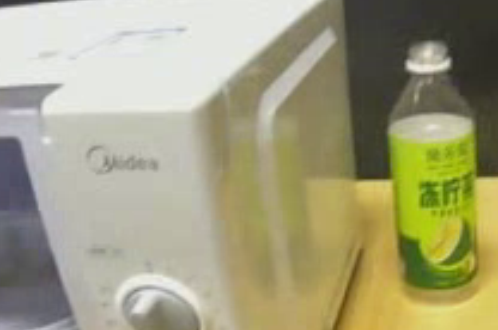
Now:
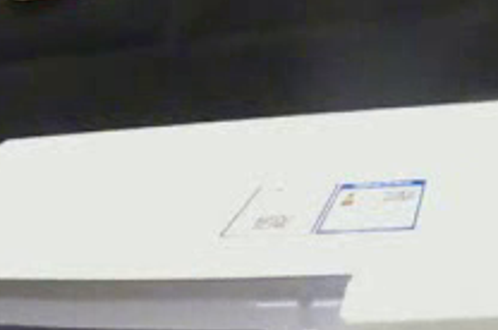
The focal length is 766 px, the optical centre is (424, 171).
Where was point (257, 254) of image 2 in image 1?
[15, 72]
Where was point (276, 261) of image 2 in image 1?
[24, 76]
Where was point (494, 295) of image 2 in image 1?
[162, 96]
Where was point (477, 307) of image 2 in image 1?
[143, 104]
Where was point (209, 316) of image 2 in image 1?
out of view
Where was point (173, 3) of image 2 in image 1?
out of view
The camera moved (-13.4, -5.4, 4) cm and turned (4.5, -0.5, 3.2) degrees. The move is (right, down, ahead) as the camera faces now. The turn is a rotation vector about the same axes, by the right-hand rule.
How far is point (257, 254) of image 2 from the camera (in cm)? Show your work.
Match in image 1: (15, 72)
Lens distortion: too large to triangulate
Estimated depth ≈ 30.3 cm
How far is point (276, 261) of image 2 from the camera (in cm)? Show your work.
Match in image 1: (24, 76)
Lens distortion: too large to triangulate
Estimated depth ≈ 29.6 cm
